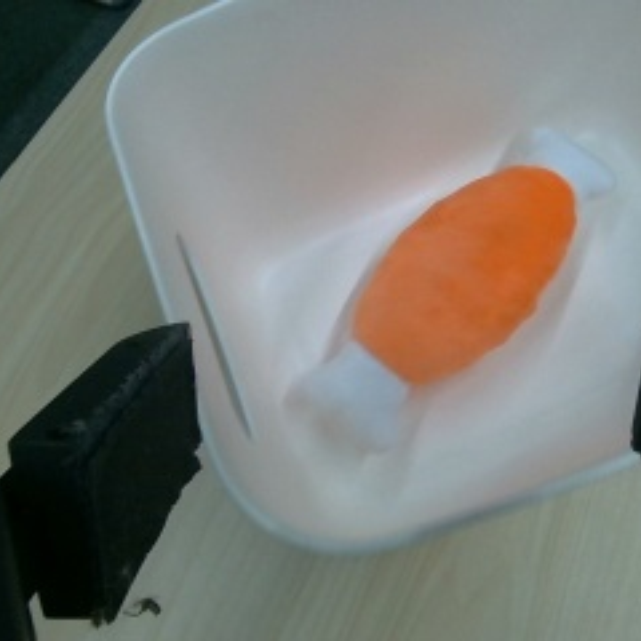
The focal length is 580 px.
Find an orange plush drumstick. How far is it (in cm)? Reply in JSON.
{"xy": [471, 263], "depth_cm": 26.8}
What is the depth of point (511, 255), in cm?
26.9
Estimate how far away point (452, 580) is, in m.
0.26
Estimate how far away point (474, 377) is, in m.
0.29
